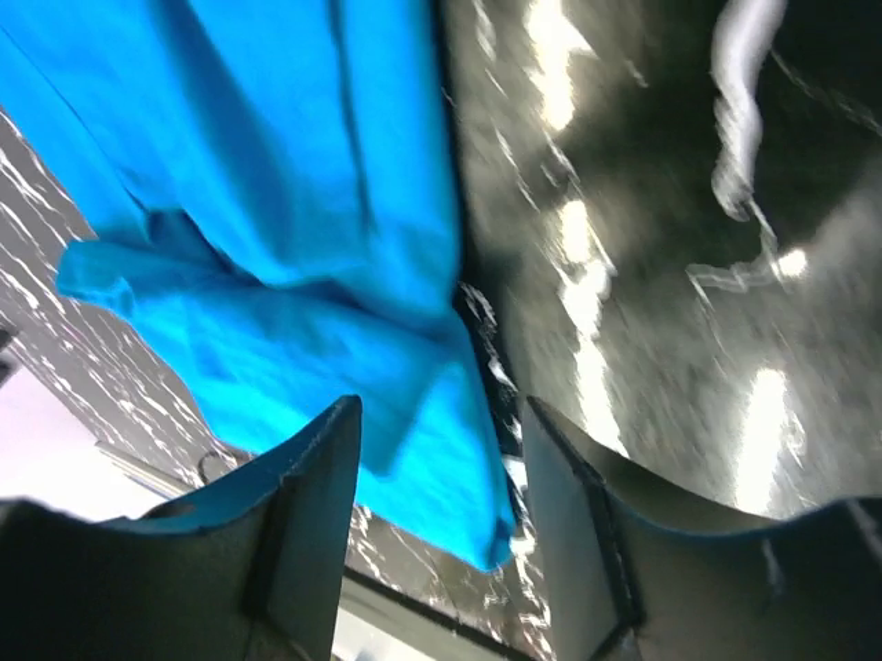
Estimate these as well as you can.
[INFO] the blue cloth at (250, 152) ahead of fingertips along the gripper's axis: 6.1 centimeters
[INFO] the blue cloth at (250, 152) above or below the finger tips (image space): Above
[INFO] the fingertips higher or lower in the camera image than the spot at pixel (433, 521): Higher
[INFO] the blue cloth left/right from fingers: Left by 5.5 centimeters
